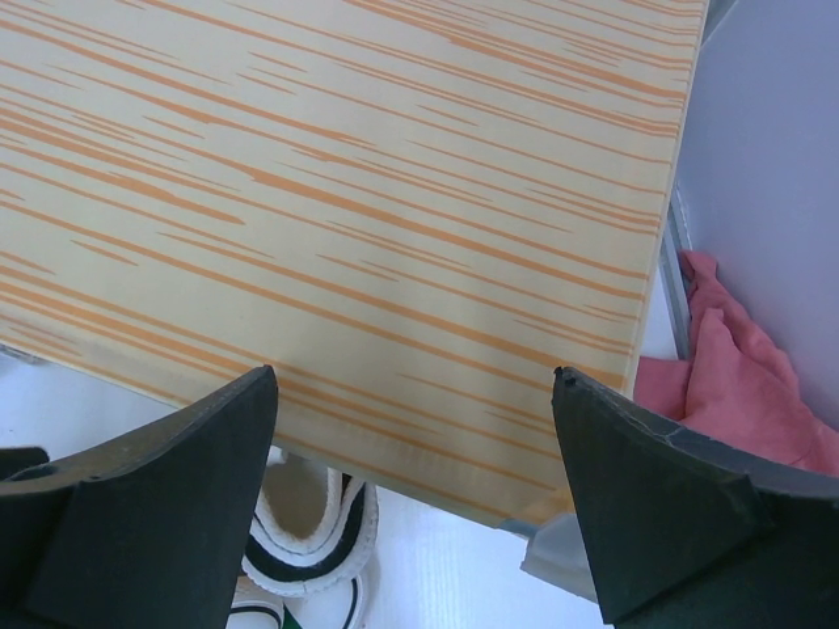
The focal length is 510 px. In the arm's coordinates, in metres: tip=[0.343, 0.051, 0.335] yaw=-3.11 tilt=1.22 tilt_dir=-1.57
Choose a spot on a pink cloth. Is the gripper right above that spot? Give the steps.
Pink cloth: at (732, 393)
Spot straight below the gripper: (410, 381)
Error right in the image: about 0.306 m
Error up in the image: about 0.048 m (measured in the arm's xy plane; from this camera angle, the point appears below the landing spot)
Image right, in the arm's axes = (cos(yaw), sin(yaw)) = (cos(-3.11), sin(-3.11)) = (-1.000, -0.032)
Image up, in the arm's axes = (-sin(yaw), cos(yaw)) = (0.032, -1.000)
Move = error right * image right + error up * image up = 0.306 * (-1.000, -0.032) + 0.048 * (0.032, -1.000) = (-0.304, -0.058) m
Target = tip + move = (0.343, 0.051) + (-0.304, -0.058) = (0.039, -0.007) m
Length of the move = sqrt((-0.304)^2 + (-0.058)^2) = 0.309 m
Lined up (within 0.02 m)? 0.309 >= 0.02, so no
